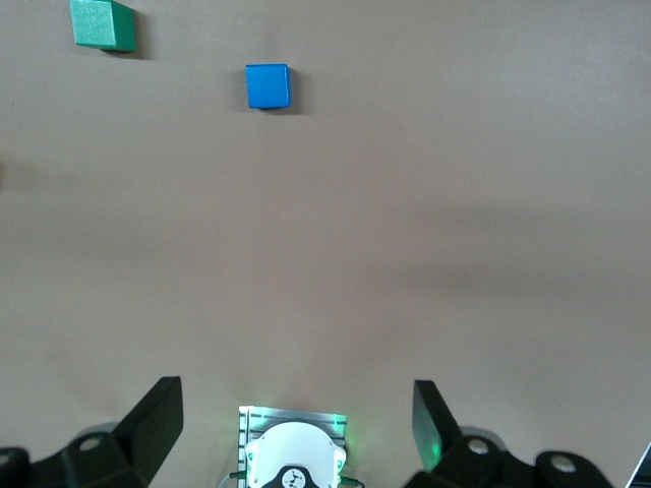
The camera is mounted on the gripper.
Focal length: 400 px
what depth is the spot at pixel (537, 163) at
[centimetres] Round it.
55 centimetres.
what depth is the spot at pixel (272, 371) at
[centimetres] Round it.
68 centimetres.
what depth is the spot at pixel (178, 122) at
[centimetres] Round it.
54 centimetres.
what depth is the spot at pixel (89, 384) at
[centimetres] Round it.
70 centimetres.
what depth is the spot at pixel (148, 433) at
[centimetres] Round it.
12 centimetres.
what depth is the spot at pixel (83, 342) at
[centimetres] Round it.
66 centimetres.
